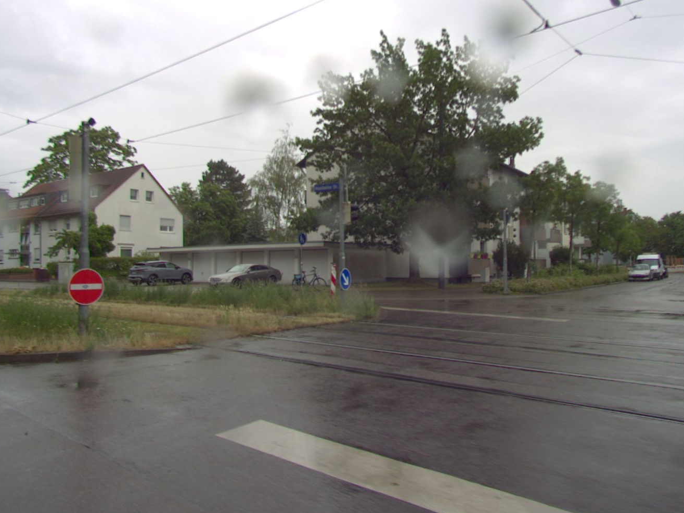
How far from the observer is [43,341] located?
865 cm

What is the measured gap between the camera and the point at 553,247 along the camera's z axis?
54.6 metres

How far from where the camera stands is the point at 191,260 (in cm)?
3908

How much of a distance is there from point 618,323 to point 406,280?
2304cm

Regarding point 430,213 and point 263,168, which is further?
point 263,168

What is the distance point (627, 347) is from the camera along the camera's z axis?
28.4ft

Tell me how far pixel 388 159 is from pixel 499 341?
20250 mm

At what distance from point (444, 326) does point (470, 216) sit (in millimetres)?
19106

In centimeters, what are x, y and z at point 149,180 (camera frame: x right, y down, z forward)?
(-1909, -737, 5174)

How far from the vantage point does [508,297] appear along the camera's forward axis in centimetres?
2289

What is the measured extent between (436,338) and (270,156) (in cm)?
4817

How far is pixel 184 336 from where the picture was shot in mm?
10067

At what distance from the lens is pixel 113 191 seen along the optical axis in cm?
4875

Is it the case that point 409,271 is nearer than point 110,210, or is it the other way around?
point 409,271

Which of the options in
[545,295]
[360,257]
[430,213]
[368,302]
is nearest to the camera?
[368,302]

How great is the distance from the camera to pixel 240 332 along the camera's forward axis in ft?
36.0

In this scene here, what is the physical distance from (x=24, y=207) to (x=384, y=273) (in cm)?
4440

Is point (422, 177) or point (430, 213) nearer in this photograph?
point (422, 177)

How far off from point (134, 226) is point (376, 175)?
33438mm

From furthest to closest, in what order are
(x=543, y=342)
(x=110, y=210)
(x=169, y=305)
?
(x=110, y=210) > (x=169, y=305) > (x=543, y=342)

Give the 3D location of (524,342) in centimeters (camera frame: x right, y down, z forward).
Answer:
(328, 149, 928)

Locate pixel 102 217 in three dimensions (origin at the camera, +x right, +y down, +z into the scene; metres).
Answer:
(-21.86, -3.51, 47.88)

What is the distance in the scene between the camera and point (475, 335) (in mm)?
9908
